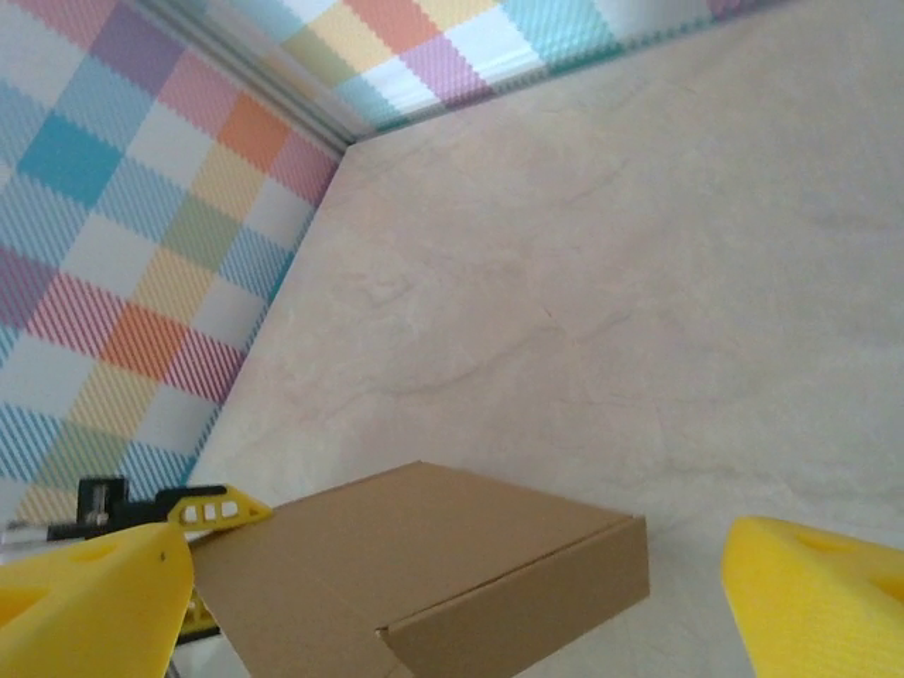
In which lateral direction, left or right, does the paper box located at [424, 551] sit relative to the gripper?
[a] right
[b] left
b
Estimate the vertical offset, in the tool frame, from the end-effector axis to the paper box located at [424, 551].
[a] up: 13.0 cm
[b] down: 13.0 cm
b
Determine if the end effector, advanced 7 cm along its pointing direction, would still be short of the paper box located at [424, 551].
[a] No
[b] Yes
b
